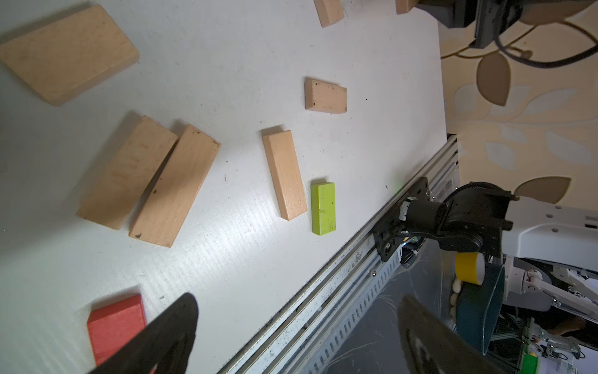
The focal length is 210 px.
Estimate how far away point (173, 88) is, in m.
0.166
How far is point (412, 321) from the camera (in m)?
0.082
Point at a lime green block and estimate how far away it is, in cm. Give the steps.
Pixel: (322, 190)
Endpoints: (322, 183), (324, 234)
Size in the image = √((324 − 322)² + (234 − 183)²) = 51 px
Physical size ≈ 6.0 cm
Distance = focal length × physical size / size in the image = 210 × 6.0 / 51 = 24.7 cm
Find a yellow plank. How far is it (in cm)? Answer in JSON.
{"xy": [158, 222], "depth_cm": 15.5}
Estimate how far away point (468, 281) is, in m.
0.590
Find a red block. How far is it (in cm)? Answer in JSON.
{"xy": [117, 321], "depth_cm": 14.5}
